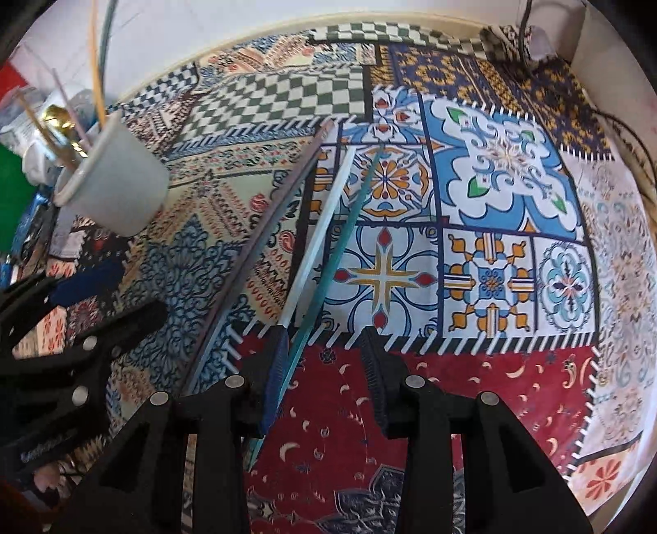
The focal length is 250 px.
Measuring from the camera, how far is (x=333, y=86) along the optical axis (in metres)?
0.18

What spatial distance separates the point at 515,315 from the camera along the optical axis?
11.4 cm

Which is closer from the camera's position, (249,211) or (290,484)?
(290,484)

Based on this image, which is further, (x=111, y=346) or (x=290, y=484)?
(x=290, y=484)

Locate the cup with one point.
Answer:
(110,180)

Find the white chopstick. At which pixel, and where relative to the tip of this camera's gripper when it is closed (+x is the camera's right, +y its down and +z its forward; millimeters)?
(320, 229), offset (-1, -61, 20)

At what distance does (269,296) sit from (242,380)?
0.07m

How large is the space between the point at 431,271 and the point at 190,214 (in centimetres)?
17.6

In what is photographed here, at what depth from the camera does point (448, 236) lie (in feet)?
0.44

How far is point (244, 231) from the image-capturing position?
0.536ft

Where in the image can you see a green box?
(12, 197)

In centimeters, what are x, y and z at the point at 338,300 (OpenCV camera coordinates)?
(0.9, 1.6, 13.8)

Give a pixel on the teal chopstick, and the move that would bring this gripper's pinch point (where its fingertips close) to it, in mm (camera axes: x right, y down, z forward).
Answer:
(340, 246), offset (10, -51, 17)

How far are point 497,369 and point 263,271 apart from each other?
15.0cm

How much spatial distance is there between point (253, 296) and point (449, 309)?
0.11 m

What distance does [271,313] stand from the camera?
0.14 m

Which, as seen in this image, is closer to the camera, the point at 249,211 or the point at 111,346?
the point at 111,346

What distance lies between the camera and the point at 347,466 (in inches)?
4.33

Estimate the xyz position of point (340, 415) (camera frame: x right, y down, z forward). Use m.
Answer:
(0.010, 0.077, 0.120)

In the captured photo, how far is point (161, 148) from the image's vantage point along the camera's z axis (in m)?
0.22

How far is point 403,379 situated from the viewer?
77mm
